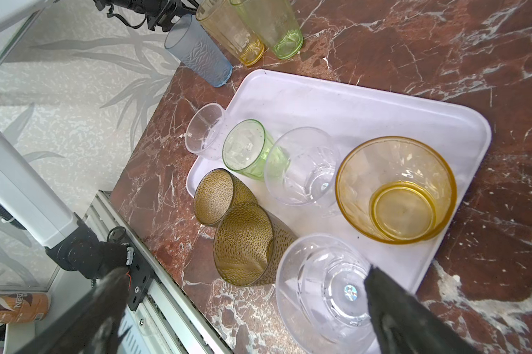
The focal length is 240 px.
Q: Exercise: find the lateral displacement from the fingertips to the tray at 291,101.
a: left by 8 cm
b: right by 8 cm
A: b
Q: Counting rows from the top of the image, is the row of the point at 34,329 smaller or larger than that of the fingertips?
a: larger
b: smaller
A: a
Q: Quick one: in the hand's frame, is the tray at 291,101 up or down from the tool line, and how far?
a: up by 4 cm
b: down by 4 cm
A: b
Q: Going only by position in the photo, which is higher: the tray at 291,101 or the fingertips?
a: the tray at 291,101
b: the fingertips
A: a
